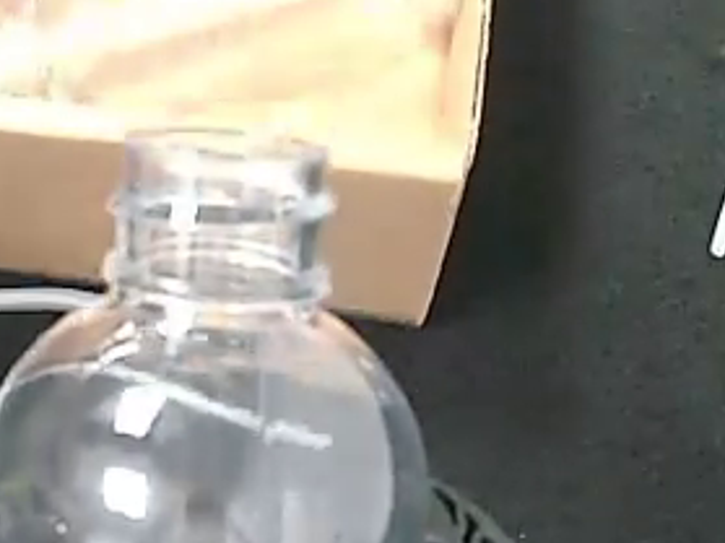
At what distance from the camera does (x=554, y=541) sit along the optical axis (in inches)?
9.17

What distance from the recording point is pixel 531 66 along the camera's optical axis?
28.9cm

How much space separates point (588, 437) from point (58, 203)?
0.117 metres

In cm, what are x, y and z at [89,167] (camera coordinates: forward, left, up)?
(22.4, 5.2, 2.0)

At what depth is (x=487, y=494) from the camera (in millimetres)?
236

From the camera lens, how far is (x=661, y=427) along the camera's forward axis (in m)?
0.246

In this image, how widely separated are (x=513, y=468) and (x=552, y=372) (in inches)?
0.92

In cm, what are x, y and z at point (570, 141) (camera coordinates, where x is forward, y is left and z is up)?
(27.9, -4.7, 2.9)

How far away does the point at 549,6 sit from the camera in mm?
299

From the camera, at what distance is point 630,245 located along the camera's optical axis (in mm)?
267

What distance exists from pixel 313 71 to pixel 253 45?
0.051 feet

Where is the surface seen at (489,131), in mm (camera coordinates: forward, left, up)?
(279, -29, 32)

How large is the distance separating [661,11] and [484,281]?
0.289 feet

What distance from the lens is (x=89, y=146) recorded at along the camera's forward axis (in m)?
0.219

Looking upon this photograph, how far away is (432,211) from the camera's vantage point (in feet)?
0.731

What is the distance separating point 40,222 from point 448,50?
0.107 meters

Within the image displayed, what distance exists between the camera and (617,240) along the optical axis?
0.877 ft
